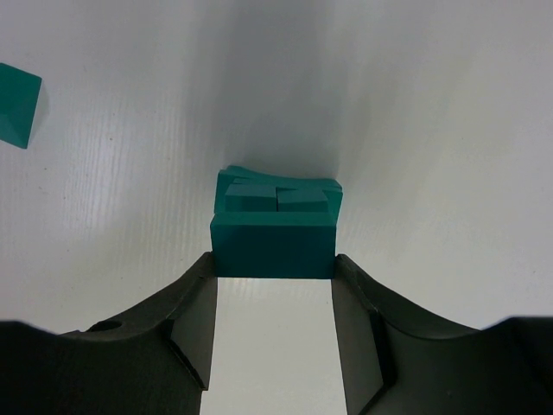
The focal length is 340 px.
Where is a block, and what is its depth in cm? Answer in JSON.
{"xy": [20, 86], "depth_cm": 20.4}
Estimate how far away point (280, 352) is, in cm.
28.2
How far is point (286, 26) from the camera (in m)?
0.207
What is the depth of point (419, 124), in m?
0.228
